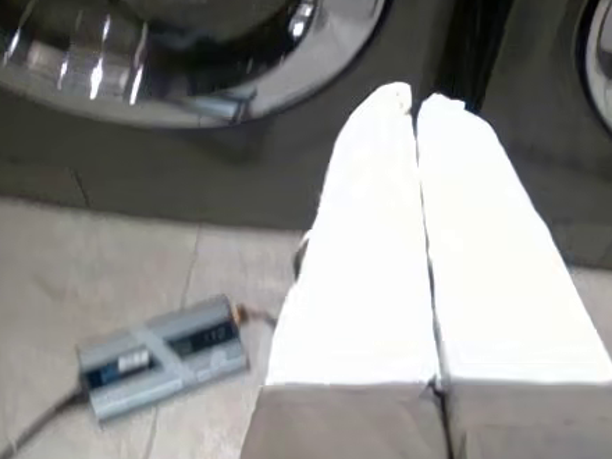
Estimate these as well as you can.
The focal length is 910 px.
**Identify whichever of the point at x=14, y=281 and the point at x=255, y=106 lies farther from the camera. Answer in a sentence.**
The point at x=14, y=281 is further away.

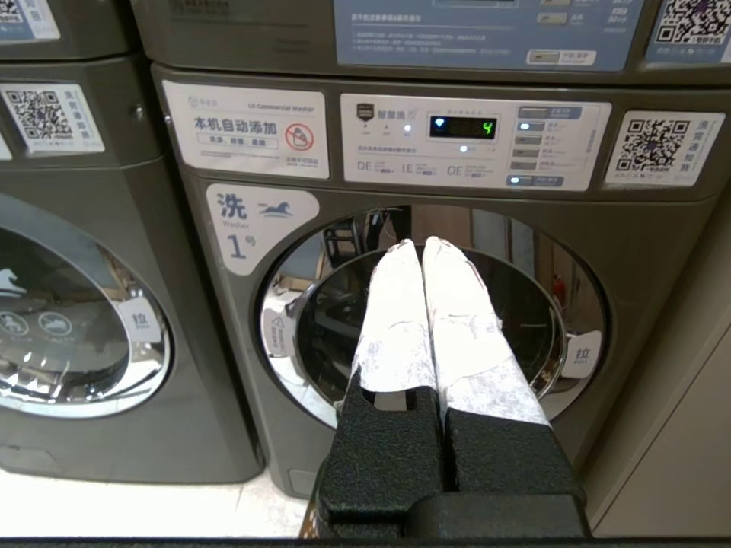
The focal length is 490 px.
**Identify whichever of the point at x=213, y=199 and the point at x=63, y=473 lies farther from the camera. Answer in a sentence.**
The point at x=63, y=473 is further away.

